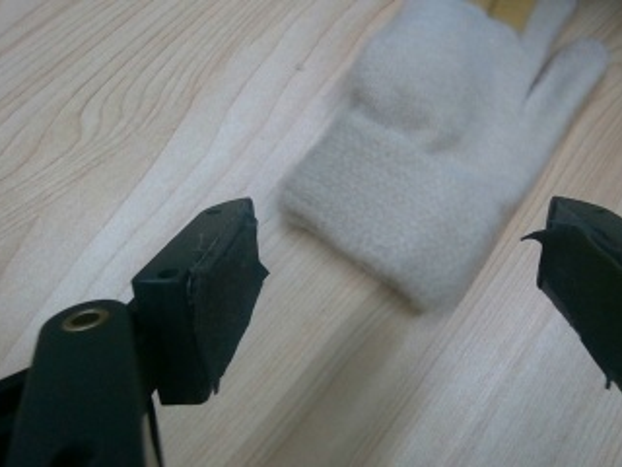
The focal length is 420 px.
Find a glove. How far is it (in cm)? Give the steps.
Pixel: (446, 164)
Edges: (355, 66), (534, 178)
Size in the image = sqrt((534 - 355)^2 + (178 - 66)^2) = 211 px
Actual size ≈ 9.6 cm
Distance from the camera = focal length * actual size / size in the image = 420 * 9.6 / 211 = 19.1 cm
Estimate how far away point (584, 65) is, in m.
0.21
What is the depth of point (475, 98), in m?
0.20
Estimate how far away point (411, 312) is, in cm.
16.2
